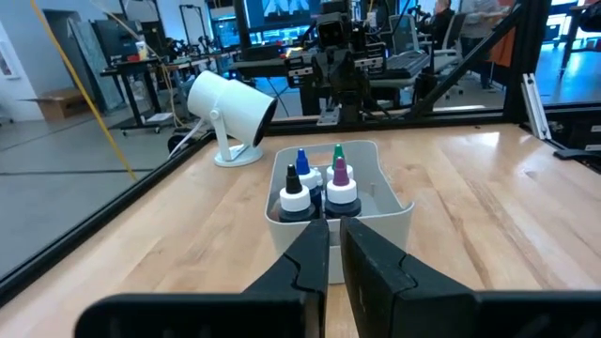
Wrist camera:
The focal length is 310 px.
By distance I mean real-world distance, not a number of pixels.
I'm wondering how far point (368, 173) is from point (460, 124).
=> About 42.2 cm apart.
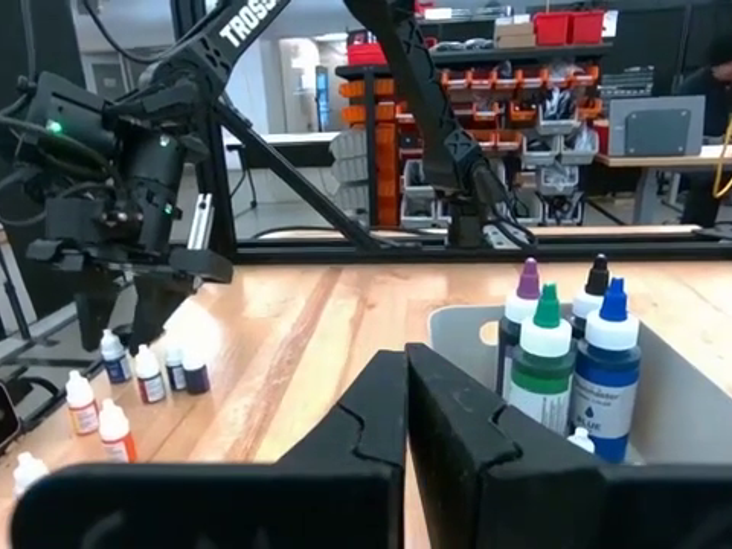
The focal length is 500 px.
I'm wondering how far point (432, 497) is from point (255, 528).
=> About 5.5 cm apart.
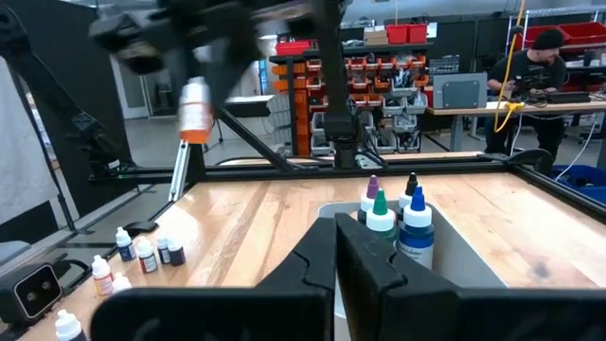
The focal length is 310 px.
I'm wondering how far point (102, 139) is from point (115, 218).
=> About 215.0 cm apart.
